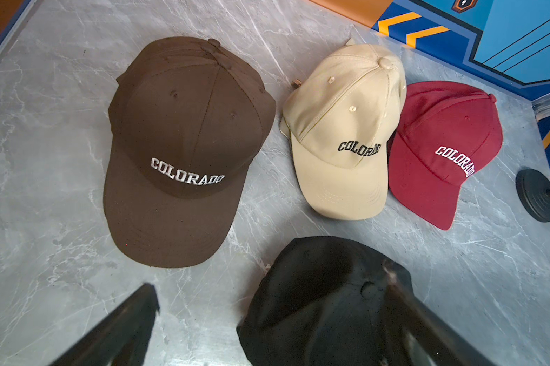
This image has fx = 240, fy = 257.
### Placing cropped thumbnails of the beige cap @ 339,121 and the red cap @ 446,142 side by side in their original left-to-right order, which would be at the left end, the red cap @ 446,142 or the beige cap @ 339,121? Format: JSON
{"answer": "the beige cap"}

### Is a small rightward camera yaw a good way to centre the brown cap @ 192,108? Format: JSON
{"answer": "no"}

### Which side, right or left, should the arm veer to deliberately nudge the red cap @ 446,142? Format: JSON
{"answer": "right"}

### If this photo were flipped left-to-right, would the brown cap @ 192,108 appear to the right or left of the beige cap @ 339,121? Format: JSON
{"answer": "right"}

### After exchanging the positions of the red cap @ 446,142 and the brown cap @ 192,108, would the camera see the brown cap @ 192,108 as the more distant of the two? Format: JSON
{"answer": "yes"}

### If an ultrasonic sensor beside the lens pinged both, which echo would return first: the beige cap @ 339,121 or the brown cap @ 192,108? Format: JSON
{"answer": "the brown cap"}

